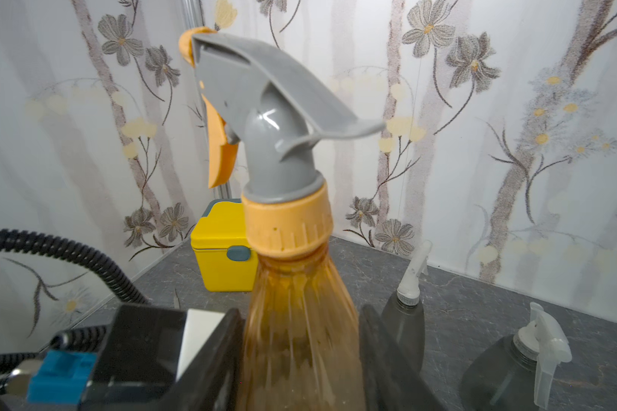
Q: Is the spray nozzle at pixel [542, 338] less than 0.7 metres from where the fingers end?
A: yes
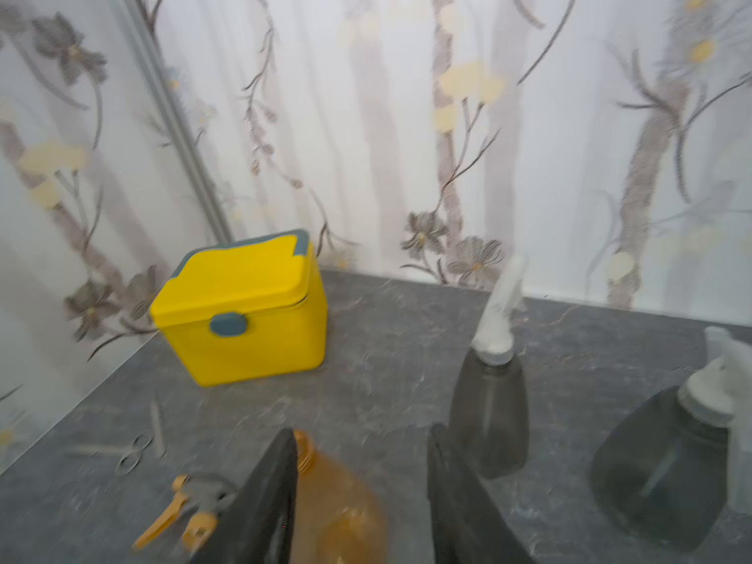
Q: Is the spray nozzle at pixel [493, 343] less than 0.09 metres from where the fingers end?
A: no
